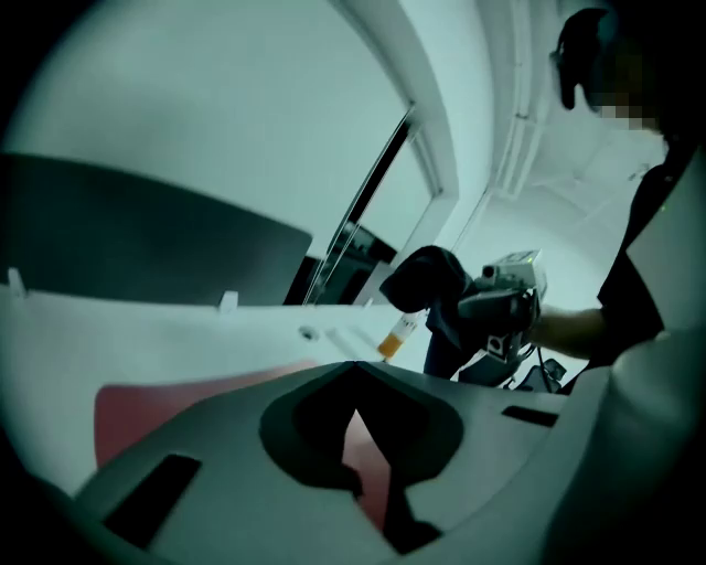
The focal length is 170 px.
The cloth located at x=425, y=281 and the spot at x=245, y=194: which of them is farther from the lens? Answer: the spot at x=245, y=194
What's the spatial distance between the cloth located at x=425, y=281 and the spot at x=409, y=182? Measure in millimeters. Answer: 1099 millimeters
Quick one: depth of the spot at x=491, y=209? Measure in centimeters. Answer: 190.8 centimeters
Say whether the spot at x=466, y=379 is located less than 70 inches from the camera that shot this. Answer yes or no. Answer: yes
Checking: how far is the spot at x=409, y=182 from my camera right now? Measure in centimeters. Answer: 99.1 centimeters
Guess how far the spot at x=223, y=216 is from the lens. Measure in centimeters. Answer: 24.7 centimeters
